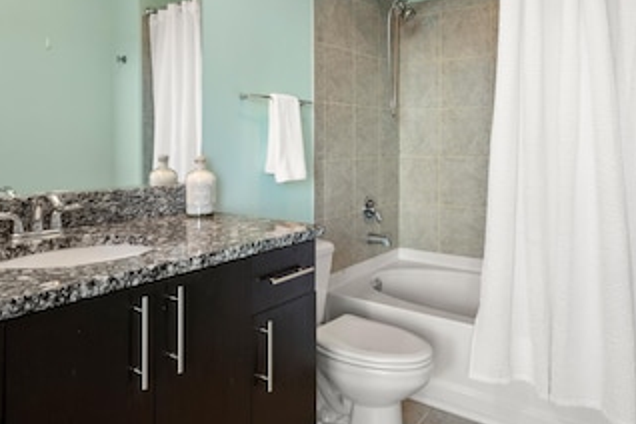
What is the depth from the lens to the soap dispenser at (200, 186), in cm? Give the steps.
Edge pixels: (198, 156), (202, 217)
True size across the line of sight ≈ 21.1 cm
Apparent size = √((202 − 198)² + (217 − 156)²) = 61 px
Focal length ≈ 480 px
Depth = focal length × true size / apparent size = 480 × 21.1 / 61 = 166.0 cm
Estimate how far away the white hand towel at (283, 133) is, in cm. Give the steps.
Edge pixels: (286, 94), (286, 183)
True size across the line of sight ≈ 37.7 cm
Apparent size = 183 − 94 = 89 px
Depth = focal length × true size / apparent size = 480 × 37.7 / 89 = 203.3 cm
